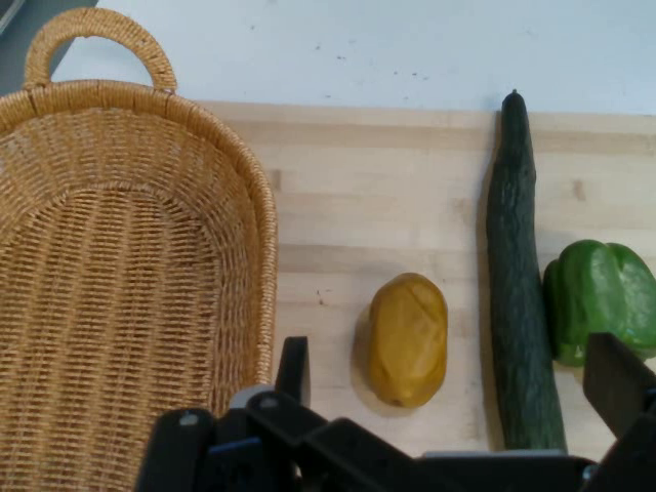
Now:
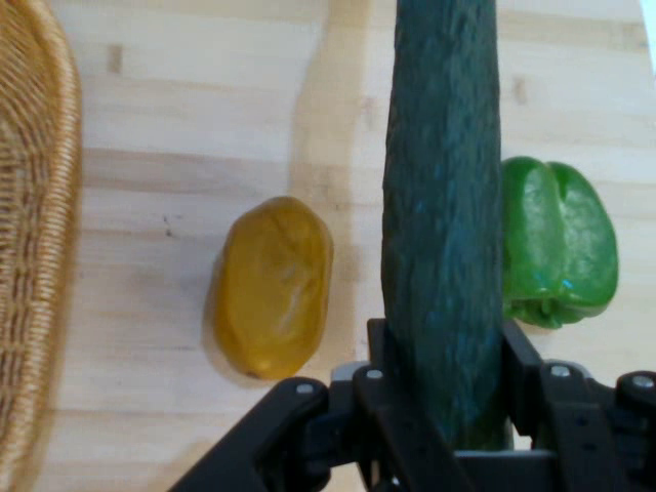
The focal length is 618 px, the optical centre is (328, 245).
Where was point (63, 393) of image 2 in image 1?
hidden
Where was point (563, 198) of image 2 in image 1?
[621, 269]
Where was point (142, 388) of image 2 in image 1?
hidden
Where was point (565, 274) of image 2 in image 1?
[628, 324]
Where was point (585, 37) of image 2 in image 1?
[627, 148]
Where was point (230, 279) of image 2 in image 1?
[380, 330]
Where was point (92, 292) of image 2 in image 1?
hidden
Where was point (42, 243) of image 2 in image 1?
[261, 305]
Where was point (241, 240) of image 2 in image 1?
[385, 303]
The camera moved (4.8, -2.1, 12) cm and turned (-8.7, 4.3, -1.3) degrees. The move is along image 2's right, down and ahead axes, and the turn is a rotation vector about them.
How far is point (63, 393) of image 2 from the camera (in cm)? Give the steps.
Same point in image 1: hidden, so can't triangulate
Depth by eye ≈ 31.0 cm
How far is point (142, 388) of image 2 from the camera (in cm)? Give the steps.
Same point in image 1: hidden, so can't triangulate
Depth by eye ≈ 31.4 cm
